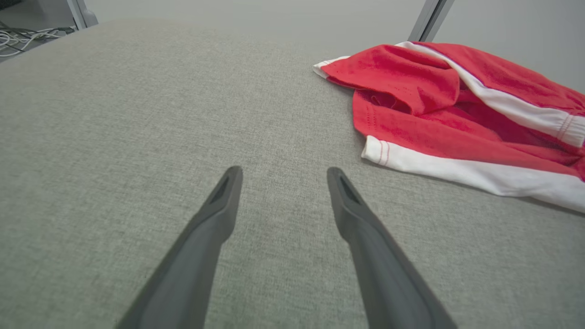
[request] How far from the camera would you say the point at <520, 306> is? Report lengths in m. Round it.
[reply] 0.12 meters
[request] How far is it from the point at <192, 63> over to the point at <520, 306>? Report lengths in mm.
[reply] 332 millimeters
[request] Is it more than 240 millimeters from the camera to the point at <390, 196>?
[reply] nope
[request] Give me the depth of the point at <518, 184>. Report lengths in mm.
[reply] 162 millimeters
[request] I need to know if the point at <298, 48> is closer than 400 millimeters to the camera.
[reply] yep
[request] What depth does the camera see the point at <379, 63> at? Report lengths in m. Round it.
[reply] 0.23 meters
